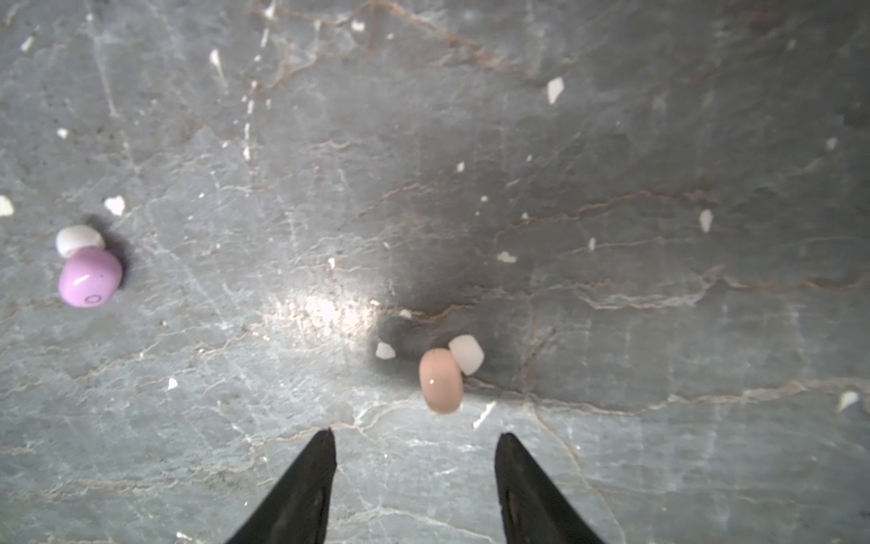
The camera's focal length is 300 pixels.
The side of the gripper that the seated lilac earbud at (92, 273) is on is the left.
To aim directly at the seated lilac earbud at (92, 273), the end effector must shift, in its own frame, up.
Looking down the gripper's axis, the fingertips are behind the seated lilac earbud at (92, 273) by 3.4 centimetres.
